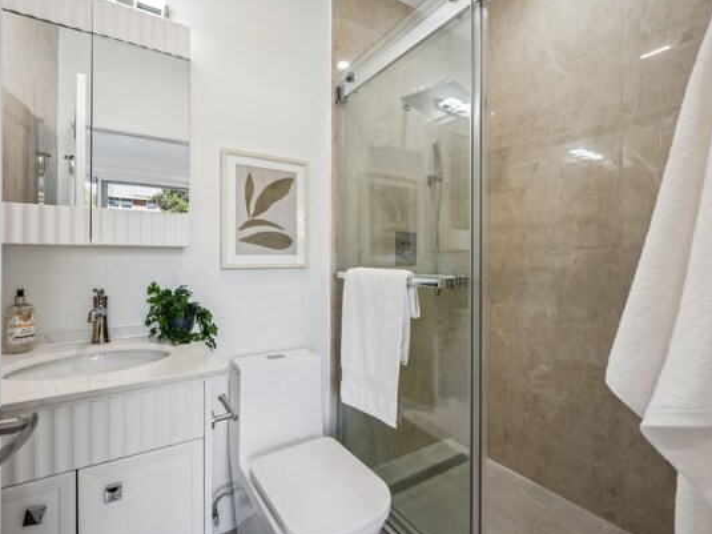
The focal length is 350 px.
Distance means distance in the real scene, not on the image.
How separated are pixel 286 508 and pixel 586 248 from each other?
1567 mm

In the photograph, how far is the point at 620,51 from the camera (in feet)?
4.97

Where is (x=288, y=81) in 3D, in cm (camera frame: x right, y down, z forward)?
(-32, -85, 161)

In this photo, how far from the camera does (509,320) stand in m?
1.92

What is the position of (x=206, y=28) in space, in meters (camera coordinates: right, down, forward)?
(-0.61, -0.96, 1.38)

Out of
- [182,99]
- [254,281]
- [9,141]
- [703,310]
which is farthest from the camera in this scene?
[254,281]

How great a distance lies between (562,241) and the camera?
1702mm

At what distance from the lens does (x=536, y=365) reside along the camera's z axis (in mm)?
1798

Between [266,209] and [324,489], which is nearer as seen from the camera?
[324,489]

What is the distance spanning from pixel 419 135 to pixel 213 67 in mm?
884

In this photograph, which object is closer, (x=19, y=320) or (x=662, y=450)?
(x=662, y=450)

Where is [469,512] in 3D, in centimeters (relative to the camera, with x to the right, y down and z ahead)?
(35, 77, 112)

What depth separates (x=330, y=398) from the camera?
1734 mm

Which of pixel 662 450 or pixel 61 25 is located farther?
pixel 61 25

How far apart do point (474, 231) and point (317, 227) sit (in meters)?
0.81

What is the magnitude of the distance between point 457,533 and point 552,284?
3.74 ft

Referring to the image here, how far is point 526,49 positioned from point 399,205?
45.4 inches

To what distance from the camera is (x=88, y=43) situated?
111 cm

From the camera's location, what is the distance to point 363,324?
1.43 metres

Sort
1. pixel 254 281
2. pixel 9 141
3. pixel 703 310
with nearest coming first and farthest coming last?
pixel 703 310, pixel 9 141, pixel 254 281

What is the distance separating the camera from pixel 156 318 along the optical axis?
3.92ft

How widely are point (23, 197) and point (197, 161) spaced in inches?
22.3

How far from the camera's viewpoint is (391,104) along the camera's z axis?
4.88 feet
